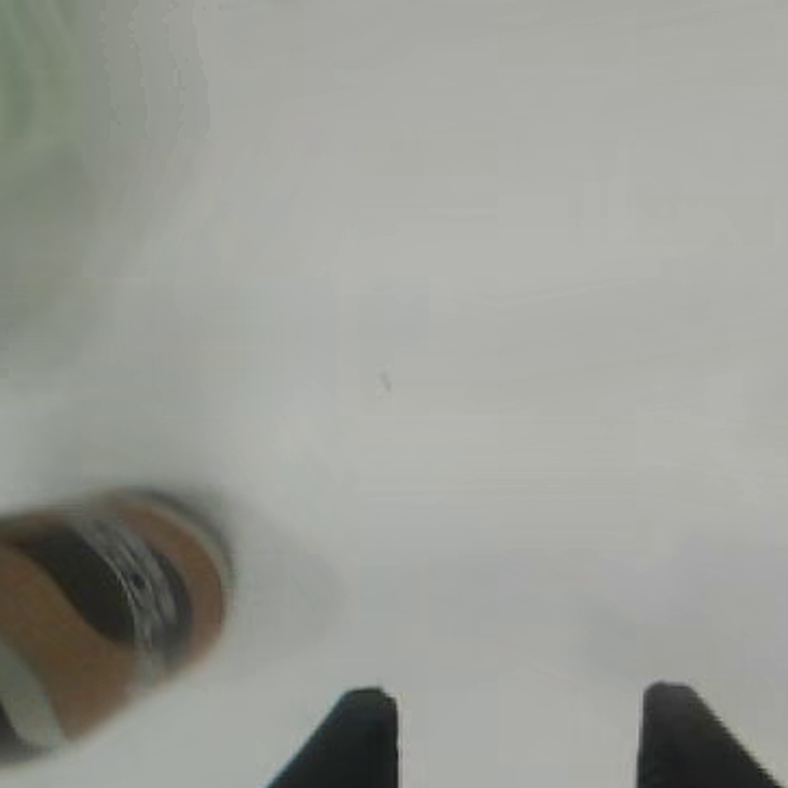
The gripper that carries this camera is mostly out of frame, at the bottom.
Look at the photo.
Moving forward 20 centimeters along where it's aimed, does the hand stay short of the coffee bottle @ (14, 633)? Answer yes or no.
No.

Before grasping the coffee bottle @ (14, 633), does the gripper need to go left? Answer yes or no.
Yes.

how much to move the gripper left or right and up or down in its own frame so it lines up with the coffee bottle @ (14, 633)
Left: 9.8 centimeters, down: 3.0 centimeters.

